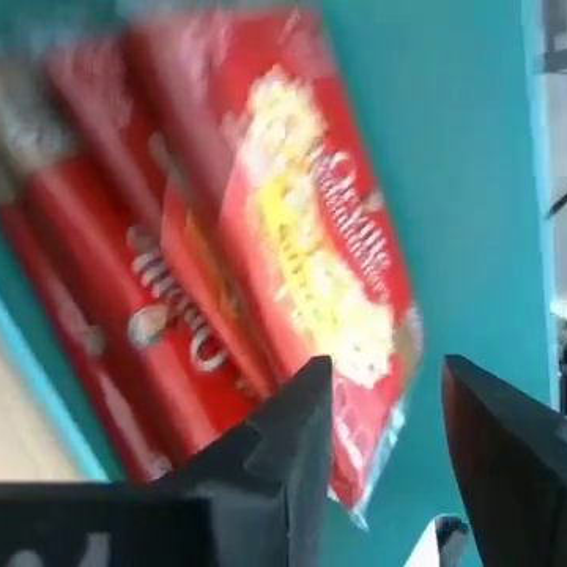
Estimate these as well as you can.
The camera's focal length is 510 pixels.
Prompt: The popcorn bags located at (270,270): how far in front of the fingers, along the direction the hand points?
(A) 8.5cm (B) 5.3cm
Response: (B) 5.3cm

